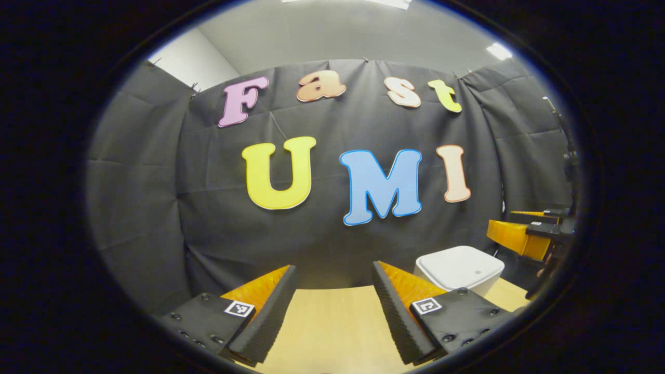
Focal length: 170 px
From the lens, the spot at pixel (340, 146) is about 19 inches away.
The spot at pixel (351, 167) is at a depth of 19 inches.
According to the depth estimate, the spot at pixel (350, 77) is 17 inches from the camera.
